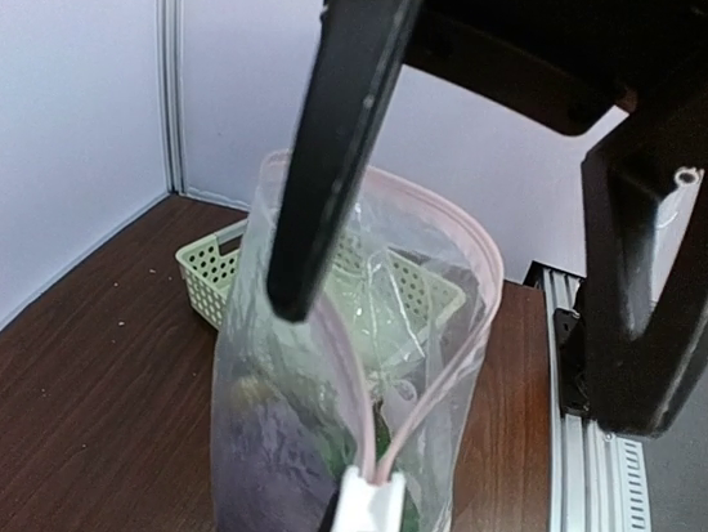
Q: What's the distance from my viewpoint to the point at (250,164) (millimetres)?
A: It's 759 millimetres away.
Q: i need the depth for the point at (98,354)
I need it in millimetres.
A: Around 449 millimetres.
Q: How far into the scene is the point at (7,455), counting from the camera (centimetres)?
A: Approximately 31.8 centimetres.
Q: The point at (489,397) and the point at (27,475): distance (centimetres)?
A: It's about 51.2 centimetres.
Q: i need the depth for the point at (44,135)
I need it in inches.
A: Depth: 19.2 inches.
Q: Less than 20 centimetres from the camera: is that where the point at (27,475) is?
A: no
